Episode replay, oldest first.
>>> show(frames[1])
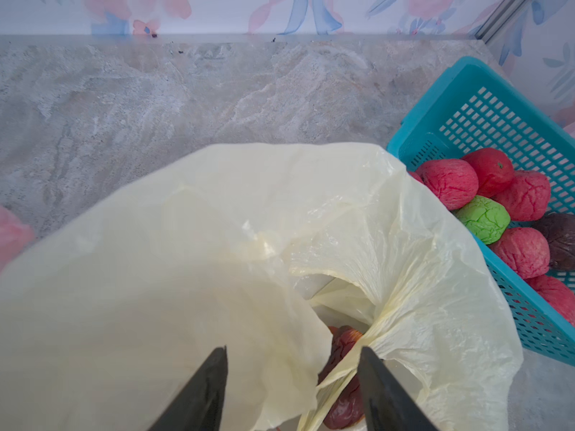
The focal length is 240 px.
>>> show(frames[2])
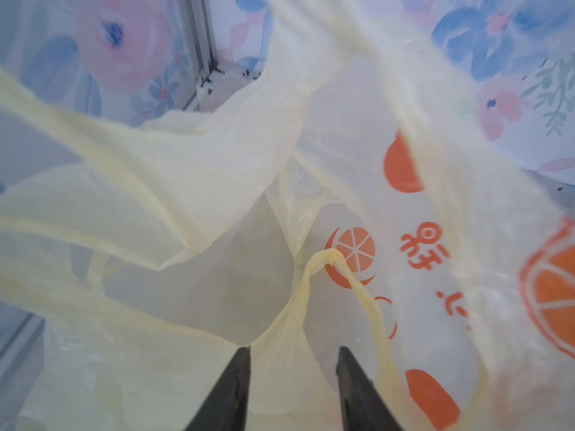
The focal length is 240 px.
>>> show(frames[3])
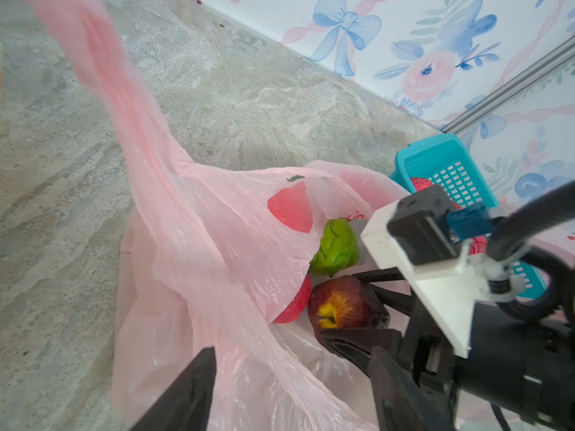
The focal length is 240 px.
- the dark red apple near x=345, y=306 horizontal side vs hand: Right
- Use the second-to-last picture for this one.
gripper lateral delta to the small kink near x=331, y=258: Right by 42 millimetres
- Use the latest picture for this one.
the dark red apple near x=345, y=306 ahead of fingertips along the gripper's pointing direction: 98 millimetres
